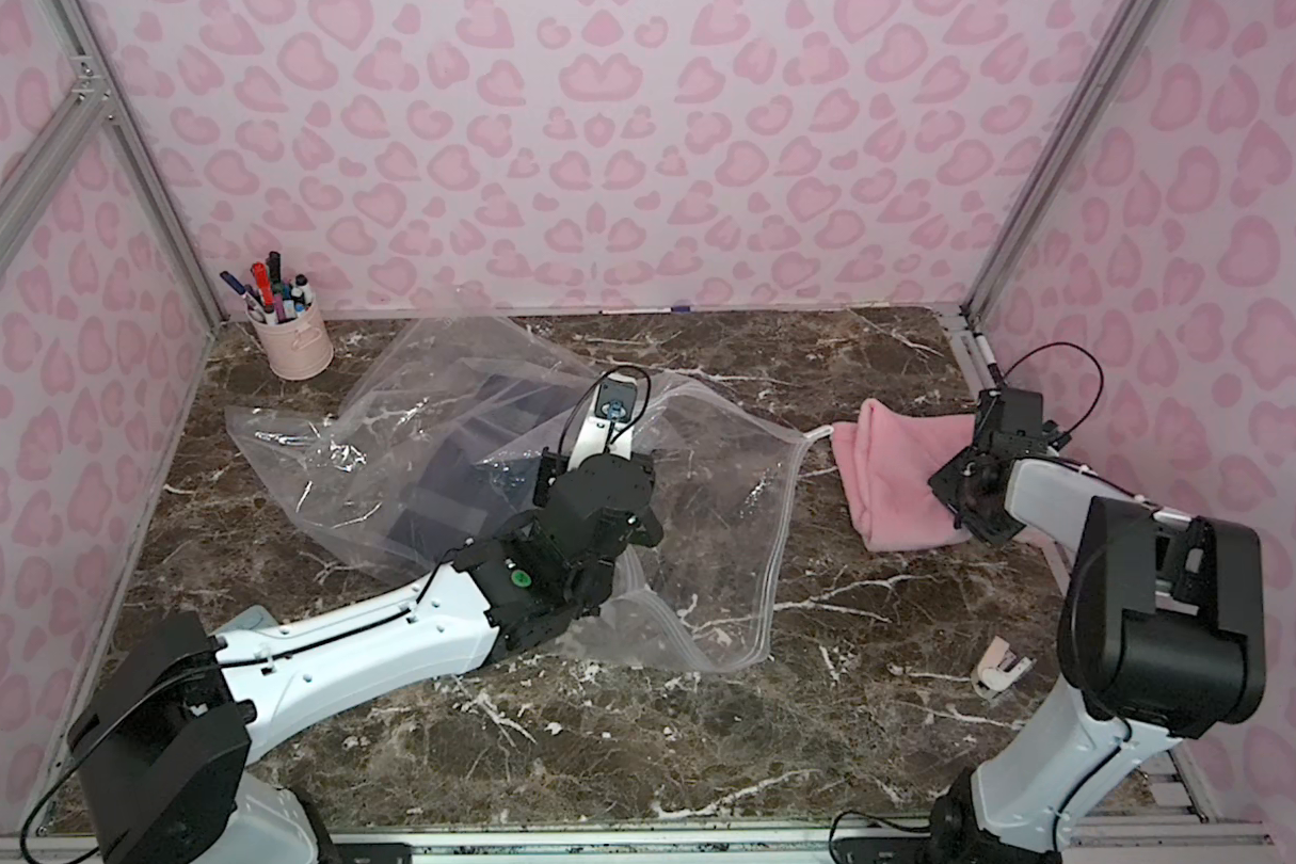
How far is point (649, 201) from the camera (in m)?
1.129
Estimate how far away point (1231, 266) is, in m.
0.823
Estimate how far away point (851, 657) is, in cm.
89.2
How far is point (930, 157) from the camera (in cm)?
107.2
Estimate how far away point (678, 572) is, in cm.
95.9
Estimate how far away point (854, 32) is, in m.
0.947
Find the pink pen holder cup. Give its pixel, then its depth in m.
(303, 346), 1.104 m
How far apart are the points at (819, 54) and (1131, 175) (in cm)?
39.7
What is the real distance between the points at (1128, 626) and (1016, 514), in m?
0.205
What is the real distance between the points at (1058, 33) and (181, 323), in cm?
122.7
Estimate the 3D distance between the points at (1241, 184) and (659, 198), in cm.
63.4
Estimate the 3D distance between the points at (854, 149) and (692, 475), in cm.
48.5
